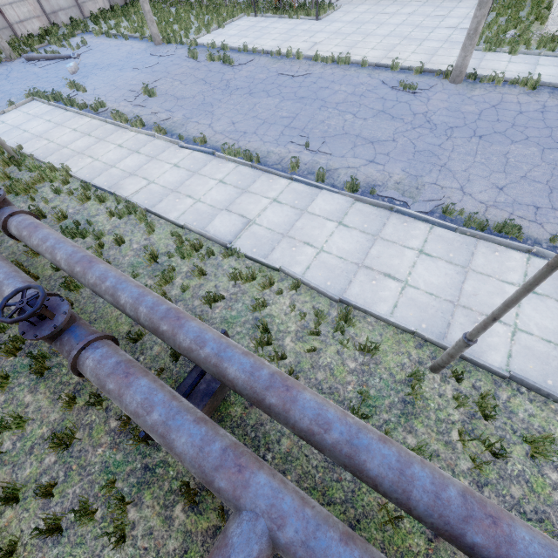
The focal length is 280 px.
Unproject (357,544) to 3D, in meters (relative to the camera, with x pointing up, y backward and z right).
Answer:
(-2.66, -2.79, 0.78)

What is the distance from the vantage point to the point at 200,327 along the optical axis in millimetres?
4301

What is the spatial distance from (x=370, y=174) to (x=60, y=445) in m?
9.15

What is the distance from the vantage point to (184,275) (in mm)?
6527

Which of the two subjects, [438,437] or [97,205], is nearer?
[438,437]

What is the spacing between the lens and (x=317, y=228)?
7.04 meters

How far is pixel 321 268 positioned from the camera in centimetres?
632

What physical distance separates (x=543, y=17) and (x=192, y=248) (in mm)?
21755

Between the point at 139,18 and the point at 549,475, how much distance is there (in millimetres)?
31999

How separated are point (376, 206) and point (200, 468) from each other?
6759 mm

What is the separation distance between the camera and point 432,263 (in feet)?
20.1

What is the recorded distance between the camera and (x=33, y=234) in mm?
5883

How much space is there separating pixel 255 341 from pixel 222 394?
1.06 metres

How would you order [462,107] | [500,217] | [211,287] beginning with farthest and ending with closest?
[462,107], [500,217], [211,287]

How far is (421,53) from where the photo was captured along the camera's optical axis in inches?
516

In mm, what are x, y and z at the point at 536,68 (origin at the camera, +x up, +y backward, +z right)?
(8437, -11180, 10324)

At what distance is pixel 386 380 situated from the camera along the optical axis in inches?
189

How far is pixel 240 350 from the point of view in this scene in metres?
4.04

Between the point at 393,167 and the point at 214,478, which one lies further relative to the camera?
the point at 393,167

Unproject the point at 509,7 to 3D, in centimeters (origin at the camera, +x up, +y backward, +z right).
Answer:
(1514, -1555, 1286)

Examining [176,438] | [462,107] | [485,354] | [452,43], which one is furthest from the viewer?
[452,43]

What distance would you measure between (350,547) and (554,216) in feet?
26.6

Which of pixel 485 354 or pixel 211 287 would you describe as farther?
pixel 211 287
